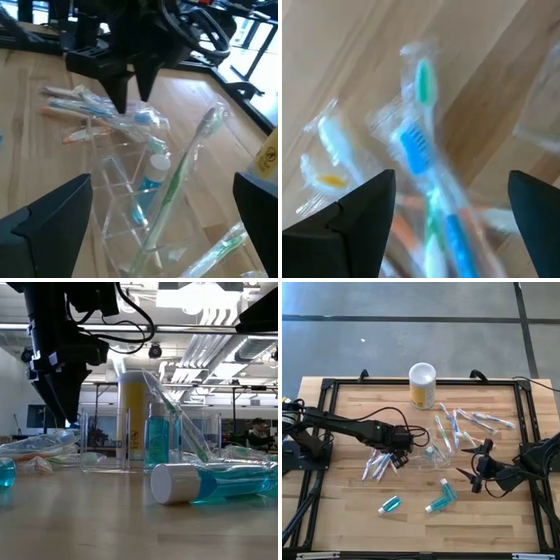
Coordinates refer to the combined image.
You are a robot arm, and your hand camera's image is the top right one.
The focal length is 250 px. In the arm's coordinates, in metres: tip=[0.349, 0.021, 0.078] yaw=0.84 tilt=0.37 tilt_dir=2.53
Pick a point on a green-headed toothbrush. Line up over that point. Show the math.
Green-headed toothbrush: at (424, 83)
Going straight down, the gripper lands at: (447, 171)
Offset right in the image: about -0.014 m
Offset up in the image: about 0.057 m
Image right, in the arm's axes = (cos(yaw), sin(yaw)) = (cos(0.84), sin(0.84)) = (0.667, 0.745)
Image up, in the arm's axes = (-sin(yaw), cos(yaw)) = (-0.745, 0.667)
Move = offset right * image right + offset up * image up = -0.014 * (0.667, 0.745) + 0.057 * (-0.745, 0.667) = (-0.052, 0.028) m
New position = tip + move = (0.349, 0.021) + (-0.052, 0.028) = (0.297, 0.049) m
Length of the move = sqrt((-0.052)^2 + 0.028^2) = 0.059 m
Lined up before the move (within 0.02 m)? 0.059 >= 0.02, so no
